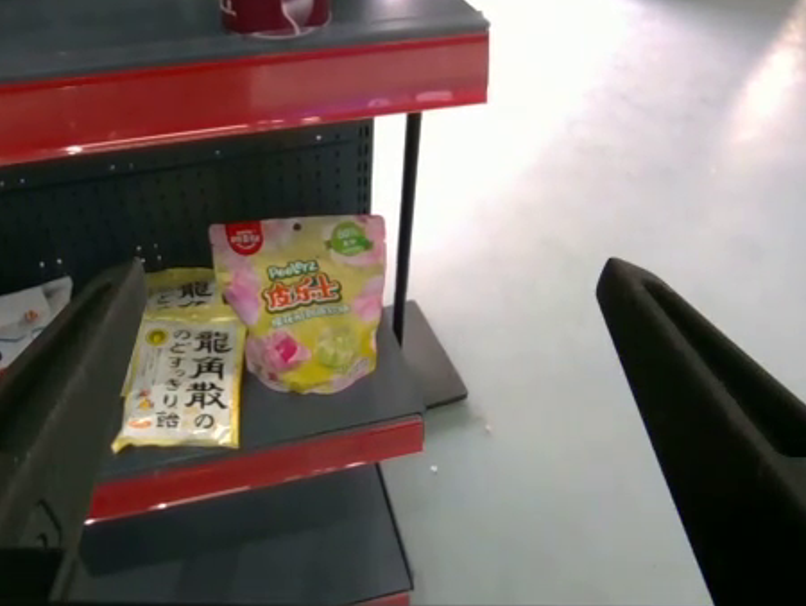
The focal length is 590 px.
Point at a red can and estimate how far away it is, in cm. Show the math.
Location: (276, 6)
Endpoints: (221, 7), (330, 7)
Size in pixels = 330 - 221 = 109 px
True size: about 6.2 cm
Depth = focal length * true size / size in pixels = 590 * 6.2 / 109 = 33.6 cm
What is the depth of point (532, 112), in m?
2.098
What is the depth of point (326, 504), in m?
1.020
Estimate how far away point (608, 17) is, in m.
2.627
